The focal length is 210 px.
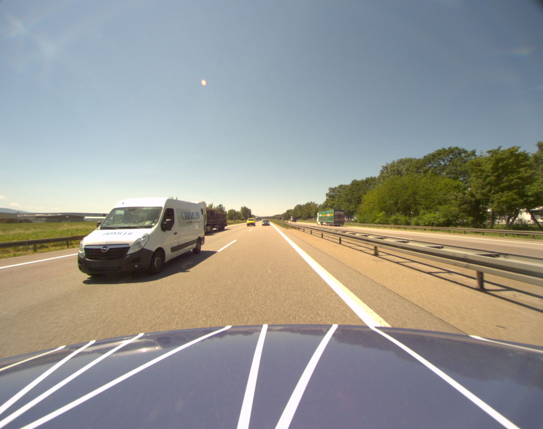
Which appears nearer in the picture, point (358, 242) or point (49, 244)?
point (358, 242)

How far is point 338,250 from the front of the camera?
1013 cm

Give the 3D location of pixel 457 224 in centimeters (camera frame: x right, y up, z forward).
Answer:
(2799, -158, 3206)

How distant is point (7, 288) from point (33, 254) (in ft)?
29.0

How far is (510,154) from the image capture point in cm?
2286

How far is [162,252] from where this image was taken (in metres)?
6.29

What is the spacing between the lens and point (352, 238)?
938 centimetres

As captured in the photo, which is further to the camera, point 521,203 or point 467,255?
point 521,203

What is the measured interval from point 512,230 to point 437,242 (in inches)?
615

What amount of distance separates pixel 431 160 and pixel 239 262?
180 feet

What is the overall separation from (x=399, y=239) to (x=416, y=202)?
27.7 metres

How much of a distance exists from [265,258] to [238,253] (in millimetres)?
2043

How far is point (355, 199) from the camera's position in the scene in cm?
8011

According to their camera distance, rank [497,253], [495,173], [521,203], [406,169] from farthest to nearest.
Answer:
1. [406,169]
2. [495,173]
3. [521,203]
4. [497,253]

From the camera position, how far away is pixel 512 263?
7824 millimetres

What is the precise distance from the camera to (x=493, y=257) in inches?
365

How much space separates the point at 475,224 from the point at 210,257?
107 feet

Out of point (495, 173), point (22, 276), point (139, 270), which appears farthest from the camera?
point (495, 173)

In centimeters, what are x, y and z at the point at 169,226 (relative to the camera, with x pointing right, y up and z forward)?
(-327, -38, 644)

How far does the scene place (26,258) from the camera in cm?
1043

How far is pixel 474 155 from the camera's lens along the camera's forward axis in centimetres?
4421

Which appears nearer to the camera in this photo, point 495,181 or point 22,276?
point 22,276

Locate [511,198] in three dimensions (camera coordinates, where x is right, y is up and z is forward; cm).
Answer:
(2379, 154, 2141)
